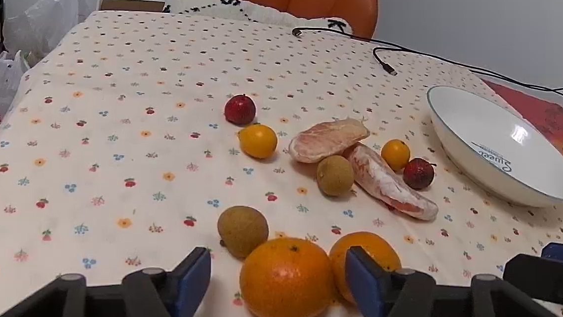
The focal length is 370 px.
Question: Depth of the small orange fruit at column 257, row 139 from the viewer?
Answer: 26 cm.

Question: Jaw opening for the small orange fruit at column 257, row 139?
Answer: 3 cm.

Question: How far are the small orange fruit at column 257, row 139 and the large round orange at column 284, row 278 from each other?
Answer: 13 cm.

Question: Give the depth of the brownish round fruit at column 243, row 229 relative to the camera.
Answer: 19 cm.

